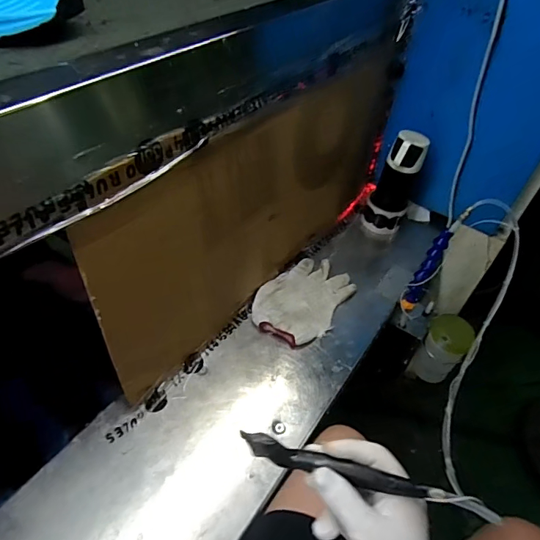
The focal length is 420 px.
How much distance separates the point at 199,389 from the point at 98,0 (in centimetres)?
50.5

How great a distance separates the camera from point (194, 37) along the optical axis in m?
0.394

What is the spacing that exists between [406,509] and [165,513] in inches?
12.50

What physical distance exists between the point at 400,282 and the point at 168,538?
1.896ft

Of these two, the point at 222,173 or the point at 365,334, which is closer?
the point at 222,173

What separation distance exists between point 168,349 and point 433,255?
0.464 m

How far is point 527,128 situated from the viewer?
743 mm

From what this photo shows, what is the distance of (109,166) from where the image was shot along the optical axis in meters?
0.368

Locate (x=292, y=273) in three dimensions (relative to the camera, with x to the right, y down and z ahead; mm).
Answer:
(41, 6, 766)

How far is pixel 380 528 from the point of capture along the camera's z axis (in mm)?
318

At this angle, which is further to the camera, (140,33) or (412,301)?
(412,301)

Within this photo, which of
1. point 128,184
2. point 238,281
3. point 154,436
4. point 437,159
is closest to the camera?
point 128,184

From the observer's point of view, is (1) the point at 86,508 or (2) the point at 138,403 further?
(2) the point at 138,403

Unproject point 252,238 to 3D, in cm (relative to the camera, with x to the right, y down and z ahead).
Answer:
(-2.8, -4.9, 65.9)

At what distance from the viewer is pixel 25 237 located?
0.334m

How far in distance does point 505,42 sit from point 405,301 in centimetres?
45.2

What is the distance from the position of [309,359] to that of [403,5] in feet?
1.989

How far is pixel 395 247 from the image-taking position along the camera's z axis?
0.950 meters

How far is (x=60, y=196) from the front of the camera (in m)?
0.343

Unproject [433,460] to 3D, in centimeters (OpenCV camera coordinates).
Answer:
(51.4, 60.0, 132.4)

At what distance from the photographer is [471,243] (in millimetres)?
943

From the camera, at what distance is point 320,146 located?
702 millimetres

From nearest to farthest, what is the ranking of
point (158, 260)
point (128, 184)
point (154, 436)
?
point (128, 184) → point (158, 260) → point (154, 436)
